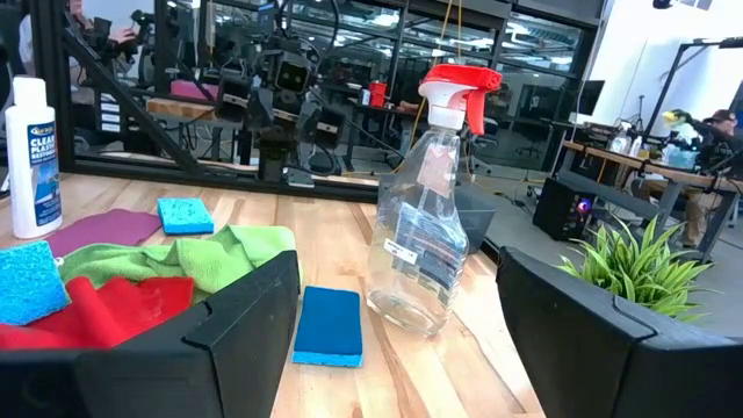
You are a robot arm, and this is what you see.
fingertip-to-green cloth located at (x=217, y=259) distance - 30.8 cm
